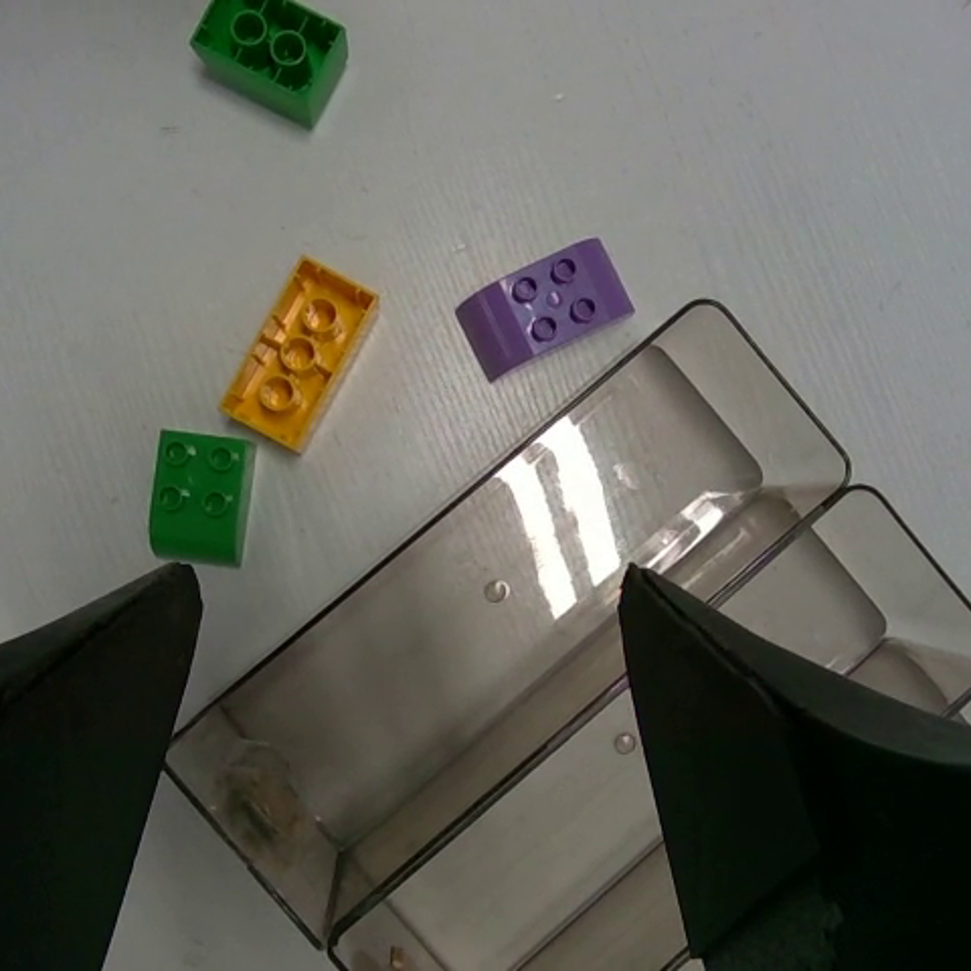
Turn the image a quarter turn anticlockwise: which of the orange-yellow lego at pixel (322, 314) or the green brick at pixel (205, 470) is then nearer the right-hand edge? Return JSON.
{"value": "the green brick"}
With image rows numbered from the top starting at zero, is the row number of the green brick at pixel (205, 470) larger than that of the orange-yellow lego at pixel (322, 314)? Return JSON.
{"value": "yes"}
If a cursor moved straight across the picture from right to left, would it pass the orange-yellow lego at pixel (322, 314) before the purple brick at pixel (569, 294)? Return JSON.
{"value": "no"}
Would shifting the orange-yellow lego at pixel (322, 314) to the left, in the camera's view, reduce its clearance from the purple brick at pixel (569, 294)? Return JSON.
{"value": "no"}
